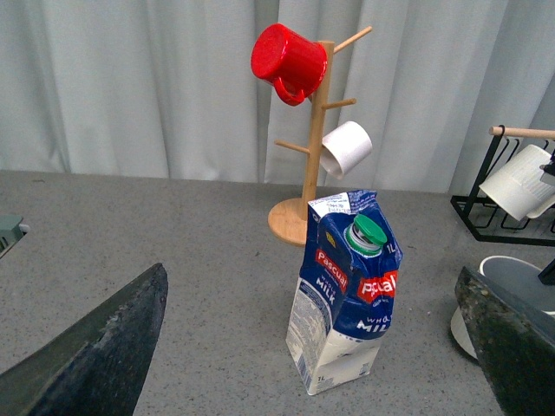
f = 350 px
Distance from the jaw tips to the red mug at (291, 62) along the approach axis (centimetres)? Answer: 35.2 centimetres
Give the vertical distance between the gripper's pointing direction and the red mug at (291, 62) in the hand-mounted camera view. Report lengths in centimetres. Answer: 1.9 centimetres up
